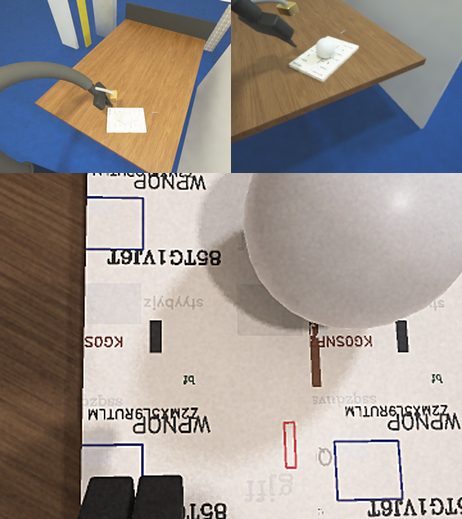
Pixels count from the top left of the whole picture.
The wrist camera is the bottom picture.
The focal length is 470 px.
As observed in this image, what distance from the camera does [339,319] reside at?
0.443 feet

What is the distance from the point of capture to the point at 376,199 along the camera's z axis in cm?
11.2

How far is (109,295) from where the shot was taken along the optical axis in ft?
0.538

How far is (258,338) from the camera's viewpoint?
168mm

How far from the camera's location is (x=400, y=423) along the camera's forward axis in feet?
0.556

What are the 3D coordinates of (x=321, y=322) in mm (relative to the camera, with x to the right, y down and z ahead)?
(26, -7, 141)

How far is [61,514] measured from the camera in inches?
6.21

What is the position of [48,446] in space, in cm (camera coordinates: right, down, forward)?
(-6.5, 3.6, 16.1)

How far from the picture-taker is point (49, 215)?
0.583ft

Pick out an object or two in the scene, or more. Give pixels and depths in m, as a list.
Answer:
- book (273, 380): 0.166 m
- ball (363, 223): 0.114 m

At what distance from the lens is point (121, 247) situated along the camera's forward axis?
0.168 meters
